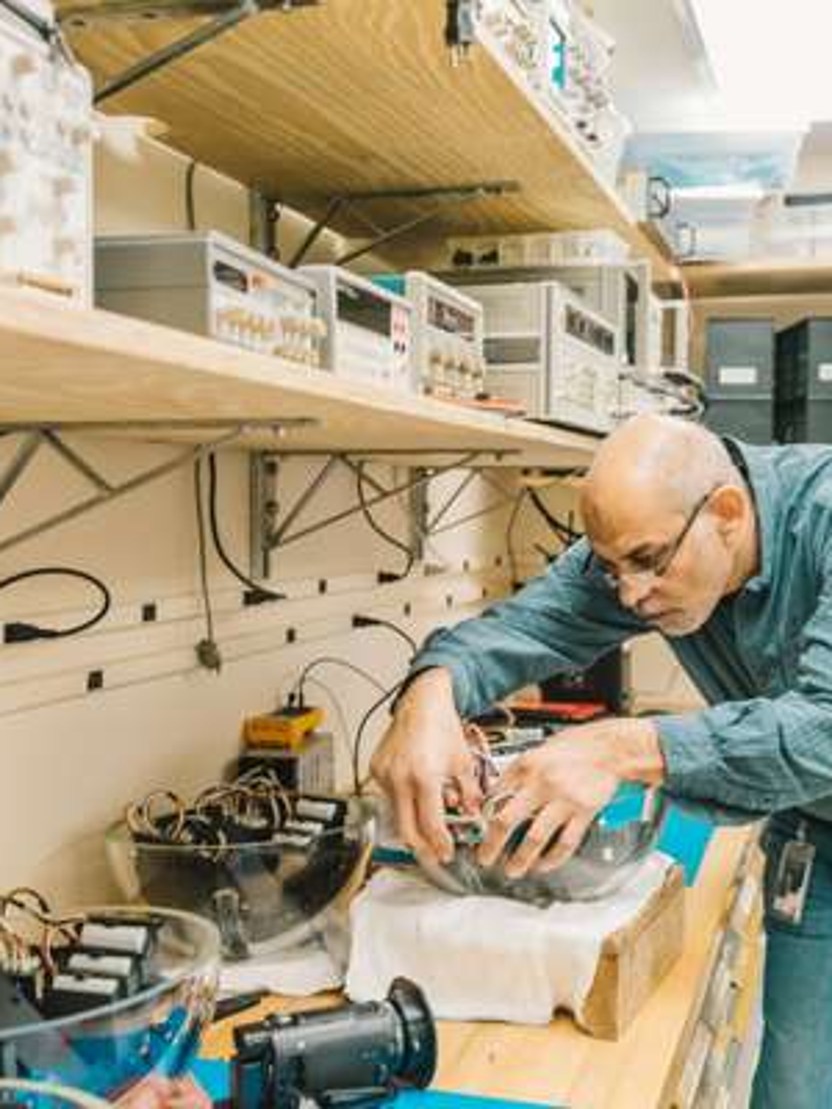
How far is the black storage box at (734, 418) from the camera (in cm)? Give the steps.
Edges: (704, 420), (774, 420)
Physical span ≈ 17.6 cm
Span in the image = 774 - 704 = 70 px
Focal length ≈ 1200 px
Depth = focal length · physical span / span in the image = 1200 · 17.6 / 70 = 301.7 cm
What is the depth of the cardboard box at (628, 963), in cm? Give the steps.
Edges: (683, 884), (577, 1027)
Physical span ≈ 18.6 cm
Span in the image = √((683 - 577)² + (1027 - 884)²) = 178 px
Depth = focal length · physical span / span in the image = 1200 · 18.6 / 178 = 125.4 cm
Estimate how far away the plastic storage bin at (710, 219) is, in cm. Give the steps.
Edges: (655, 223), (762, 223)
Physical span ≈ 27.1 cm
Span in the image = 762 - 655 = 107 px
Depth = focal length · physical span / span in the image = 1200 · 27.1 / 107 = 303.9 cm
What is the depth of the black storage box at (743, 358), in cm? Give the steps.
Edges: (739, 318), (739, 398)
Physical span ≈ 20.2 cm
Span in the image = 398 - 318 = 80 px
Depth = focal length · physical span / span in the image = 1200 · 20.2 / 80 = 303.0 cm
